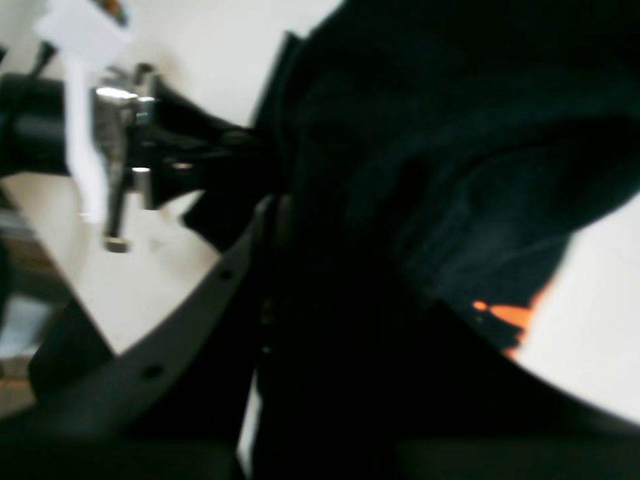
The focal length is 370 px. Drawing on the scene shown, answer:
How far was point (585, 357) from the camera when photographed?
0.593 feet

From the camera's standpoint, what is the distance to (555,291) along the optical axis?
19.1 centimetres

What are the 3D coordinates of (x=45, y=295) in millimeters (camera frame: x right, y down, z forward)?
(-664, 134, 865)

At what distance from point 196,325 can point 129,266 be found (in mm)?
300

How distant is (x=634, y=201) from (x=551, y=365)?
93 millimetres

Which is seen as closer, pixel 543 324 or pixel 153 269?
pixel 543 324

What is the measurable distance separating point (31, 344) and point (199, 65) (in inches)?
35.76

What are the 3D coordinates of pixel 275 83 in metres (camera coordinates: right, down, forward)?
(-0.037, -0.129, 0.300)

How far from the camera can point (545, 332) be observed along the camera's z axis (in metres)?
0.189

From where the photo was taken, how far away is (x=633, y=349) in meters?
0.174

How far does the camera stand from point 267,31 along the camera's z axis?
318 millimetres

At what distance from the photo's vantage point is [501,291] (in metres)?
0.191

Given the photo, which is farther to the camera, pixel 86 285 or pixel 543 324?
pixel 86 285

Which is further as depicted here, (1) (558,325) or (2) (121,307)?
(2) (121,307)

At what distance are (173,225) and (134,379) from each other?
0.281 metres

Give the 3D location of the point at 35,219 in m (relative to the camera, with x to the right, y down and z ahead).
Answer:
(-0.329, -0.024, 0.414)

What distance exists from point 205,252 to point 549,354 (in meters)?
0.238

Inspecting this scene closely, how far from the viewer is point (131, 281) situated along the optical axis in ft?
1.056

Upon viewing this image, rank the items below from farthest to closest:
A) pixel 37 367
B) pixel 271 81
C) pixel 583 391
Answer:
pixel 37 367
pixel 271 81
pixel 583 391

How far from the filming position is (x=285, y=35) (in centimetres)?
30.6

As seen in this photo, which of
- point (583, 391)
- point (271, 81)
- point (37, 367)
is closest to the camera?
point (583, 391)

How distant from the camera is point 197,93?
1.114 feet

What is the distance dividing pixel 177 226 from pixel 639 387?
31.6cm
